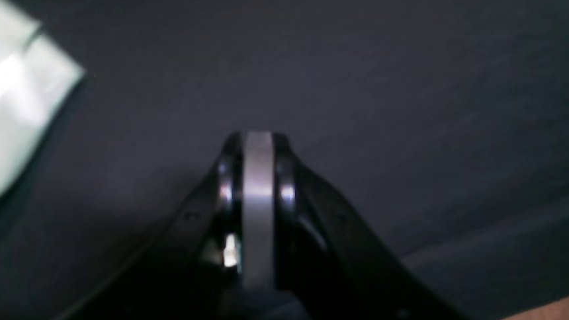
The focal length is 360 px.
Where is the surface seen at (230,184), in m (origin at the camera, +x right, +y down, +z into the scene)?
(-0.014, 0.006, 0.095)

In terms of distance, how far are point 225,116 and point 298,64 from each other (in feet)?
0.158

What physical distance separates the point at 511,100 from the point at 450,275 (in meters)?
0.104

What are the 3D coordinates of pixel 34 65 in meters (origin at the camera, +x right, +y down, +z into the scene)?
(-0.136, -0.051, 0.193)

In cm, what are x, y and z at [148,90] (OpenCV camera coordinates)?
(-7.4, -3.8, 19.7)

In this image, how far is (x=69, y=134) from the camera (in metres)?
0.195

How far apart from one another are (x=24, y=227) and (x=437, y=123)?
24.1 centimetres

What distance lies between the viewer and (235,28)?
0.652 feet

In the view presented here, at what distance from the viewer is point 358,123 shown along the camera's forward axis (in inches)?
8.10

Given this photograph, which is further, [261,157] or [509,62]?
[509,62]

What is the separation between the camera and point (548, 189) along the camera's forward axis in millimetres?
216

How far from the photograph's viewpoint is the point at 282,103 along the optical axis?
20.2 centimetres

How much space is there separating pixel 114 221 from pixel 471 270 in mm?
209

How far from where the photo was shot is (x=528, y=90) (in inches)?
8.34

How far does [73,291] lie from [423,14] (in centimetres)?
25.0

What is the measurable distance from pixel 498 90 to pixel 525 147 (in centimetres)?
3.6

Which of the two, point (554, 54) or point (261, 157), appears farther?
point (554, 54)

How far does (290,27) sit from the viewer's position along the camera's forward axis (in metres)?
0.201

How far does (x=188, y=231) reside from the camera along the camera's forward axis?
0.075 metres

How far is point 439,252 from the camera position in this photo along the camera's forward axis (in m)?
0.212
